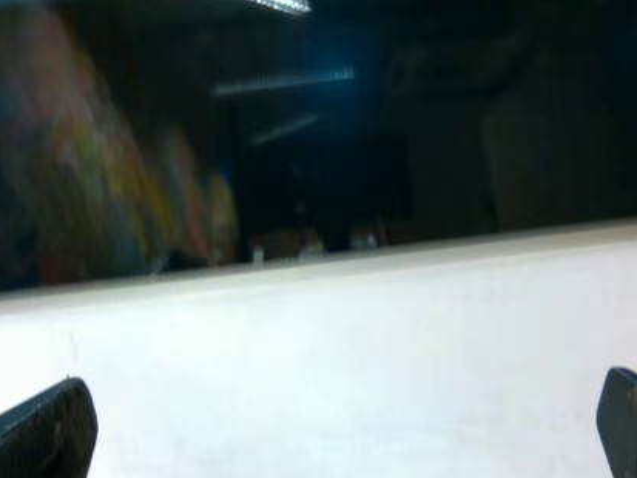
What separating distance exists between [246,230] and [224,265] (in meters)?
0.055

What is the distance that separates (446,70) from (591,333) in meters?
0.395

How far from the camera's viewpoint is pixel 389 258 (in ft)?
2.131

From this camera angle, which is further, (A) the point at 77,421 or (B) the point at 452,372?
(B) the point at 452,372

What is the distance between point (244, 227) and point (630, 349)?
528 mm

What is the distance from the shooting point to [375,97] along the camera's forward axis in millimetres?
661

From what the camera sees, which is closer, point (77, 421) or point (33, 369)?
point (77, 421)

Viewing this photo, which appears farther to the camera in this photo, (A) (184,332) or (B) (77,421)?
(A) (184,332)

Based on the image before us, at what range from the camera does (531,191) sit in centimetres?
65.1

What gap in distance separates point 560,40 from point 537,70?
1.99 inches

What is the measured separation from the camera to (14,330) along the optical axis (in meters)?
0.665

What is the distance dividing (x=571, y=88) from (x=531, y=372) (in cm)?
37.8

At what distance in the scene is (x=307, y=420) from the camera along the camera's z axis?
25.37 inches

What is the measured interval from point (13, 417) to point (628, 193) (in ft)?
2.409

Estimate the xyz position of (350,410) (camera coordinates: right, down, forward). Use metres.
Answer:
(0.042, 0.221, 0.643)

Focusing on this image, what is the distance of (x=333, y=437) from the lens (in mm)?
642

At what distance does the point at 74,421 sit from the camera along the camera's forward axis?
9.0 cm

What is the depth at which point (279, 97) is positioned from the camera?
26.22 inches

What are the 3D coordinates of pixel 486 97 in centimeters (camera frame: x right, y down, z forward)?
(22.4, -18.8, 65.5)

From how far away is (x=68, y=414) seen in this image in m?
0.088

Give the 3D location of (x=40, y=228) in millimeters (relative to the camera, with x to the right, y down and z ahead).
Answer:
(-369, -13, 678)
